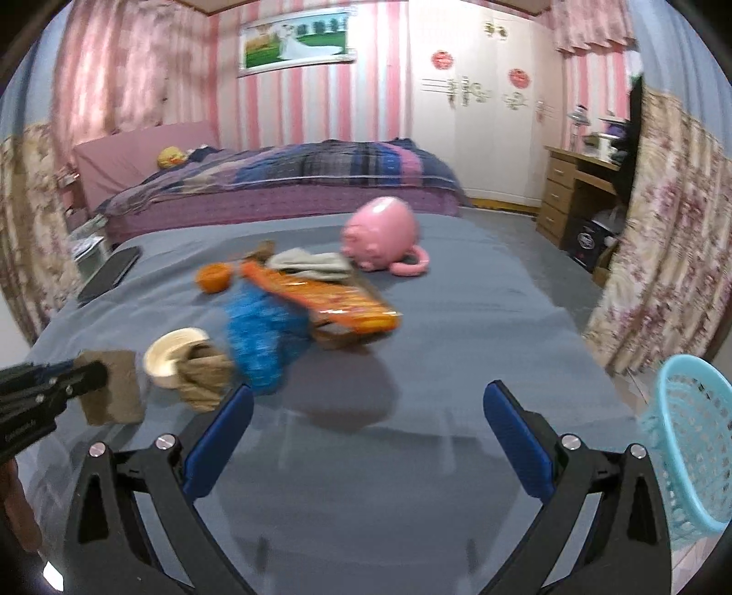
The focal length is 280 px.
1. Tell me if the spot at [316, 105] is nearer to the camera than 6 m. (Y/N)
Y.
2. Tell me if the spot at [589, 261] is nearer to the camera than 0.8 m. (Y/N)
N.
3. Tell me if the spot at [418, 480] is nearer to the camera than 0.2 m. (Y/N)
Y.
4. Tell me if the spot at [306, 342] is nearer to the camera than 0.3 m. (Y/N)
Y.
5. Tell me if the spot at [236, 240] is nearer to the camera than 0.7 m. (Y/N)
Y.
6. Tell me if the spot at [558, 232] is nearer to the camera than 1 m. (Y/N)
N.
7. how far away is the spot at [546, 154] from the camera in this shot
It's 2.10 m away.
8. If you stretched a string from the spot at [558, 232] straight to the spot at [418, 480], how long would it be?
Straight line: 2.22 m.
